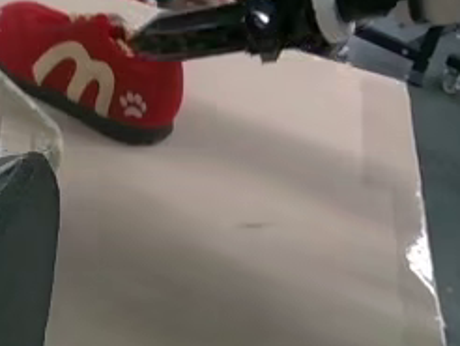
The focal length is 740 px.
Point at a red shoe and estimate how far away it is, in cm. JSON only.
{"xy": [77, 64], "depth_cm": 44.7}
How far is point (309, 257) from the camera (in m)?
0.395
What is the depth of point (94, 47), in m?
0.440
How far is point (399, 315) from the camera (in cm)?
36.9
